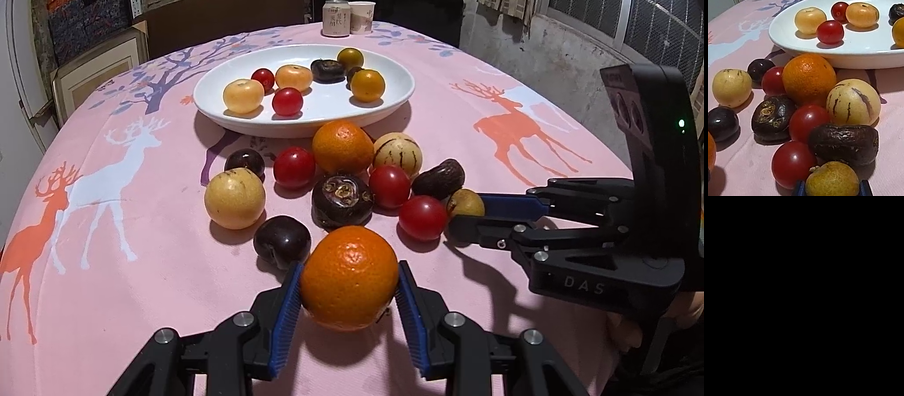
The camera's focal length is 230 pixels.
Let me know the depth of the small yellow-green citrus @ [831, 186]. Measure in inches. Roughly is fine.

4 in

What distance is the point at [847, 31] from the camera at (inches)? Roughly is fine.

11 in

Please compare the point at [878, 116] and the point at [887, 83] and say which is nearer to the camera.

the point at [878, 116]

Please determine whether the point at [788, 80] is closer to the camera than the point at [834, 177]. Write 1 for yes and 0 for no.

0

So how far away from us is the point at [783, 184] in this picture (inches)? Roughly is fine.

5 in

